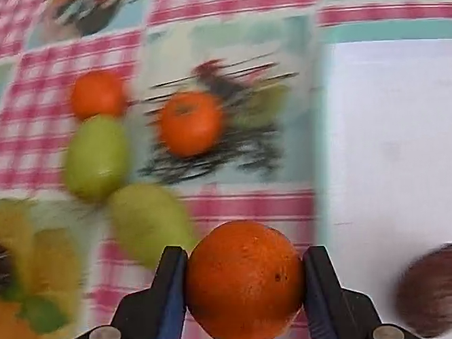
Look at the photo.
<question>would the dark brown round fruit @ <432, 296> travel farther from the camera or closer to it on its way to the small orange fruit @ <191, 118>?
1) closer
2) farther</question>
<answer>2)</answer>
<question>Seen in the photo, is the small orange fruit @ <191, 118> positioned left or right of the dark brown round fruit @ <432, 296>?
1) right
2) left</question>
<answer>2)</answer>
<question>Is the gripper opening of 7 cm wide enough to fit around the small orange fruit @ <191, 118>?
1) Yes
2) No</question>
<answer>1)</answer>
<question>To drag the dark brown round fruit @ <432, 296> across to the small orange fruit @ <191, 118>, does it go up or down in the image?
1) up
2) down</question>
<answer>1)</answer>
